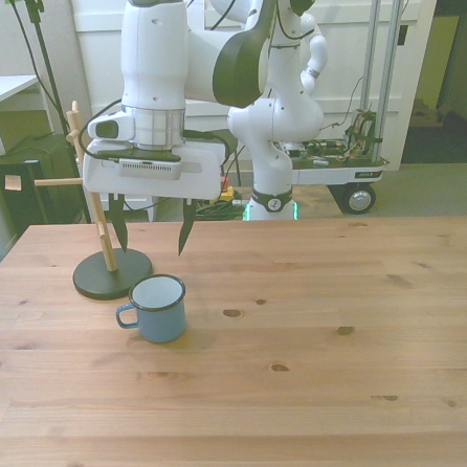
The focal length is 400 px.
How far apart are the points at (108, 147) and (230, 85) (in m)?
0.186
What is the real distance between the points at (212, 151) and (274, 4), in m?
0.263
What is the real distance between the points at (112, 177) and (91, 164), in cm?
3.3
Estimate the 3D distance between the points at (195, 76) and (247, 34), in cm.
8.8
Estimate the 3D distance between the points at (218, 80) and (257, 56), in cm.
5.9
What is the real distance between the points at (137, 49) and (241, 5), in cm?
26.8
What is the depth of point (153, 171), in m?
0.578
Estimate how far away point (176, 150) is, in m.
0.565
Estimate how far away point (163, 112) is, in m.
0.521
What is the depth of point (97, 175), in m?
0.579
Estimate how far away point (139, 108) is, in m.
0.523
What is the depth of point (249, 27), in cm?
57.0
